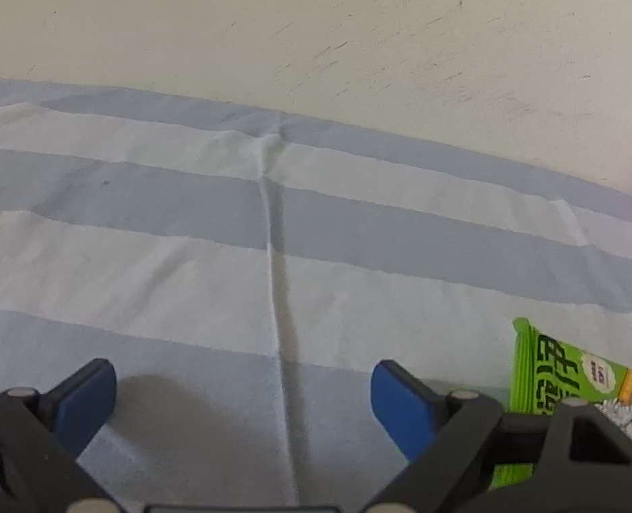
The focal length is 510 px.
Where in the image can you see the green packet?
(586, 391)

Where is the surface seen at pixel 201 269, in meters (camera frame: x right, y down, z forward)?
(-0.047, 0.005, 0.205)

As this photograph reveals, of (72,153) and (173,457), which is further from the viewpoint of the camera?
(72,153)

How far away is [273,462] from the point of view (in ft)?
0.476

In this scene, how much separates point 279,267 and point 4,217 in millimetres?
131

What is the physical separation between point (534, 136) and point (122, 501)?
39.2 centimetres

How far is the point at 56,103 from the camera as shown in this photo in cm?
30.4

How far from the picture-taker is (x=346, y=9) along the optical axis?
32.3cm

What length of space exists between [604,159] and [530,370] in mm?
336

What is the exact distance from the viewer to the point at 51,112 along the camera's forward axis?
0.964ft

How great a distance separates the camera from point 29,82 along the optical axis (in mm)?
325

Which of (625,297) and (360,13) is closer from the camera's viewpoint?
(625,297)

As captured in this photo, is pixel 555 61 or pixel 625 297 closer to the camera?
pixel 625 297

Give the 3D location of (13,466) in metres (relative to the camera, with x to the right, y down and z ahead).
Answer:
(-0.047, 0.035, 0.066)

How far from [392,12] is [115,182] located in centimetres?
22.3

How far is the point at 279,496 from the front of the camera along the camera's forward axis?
0.137 meters

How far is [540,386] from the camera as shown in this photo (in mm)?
150

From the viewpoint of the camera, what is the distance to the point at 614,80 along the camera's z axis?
13.88 inches
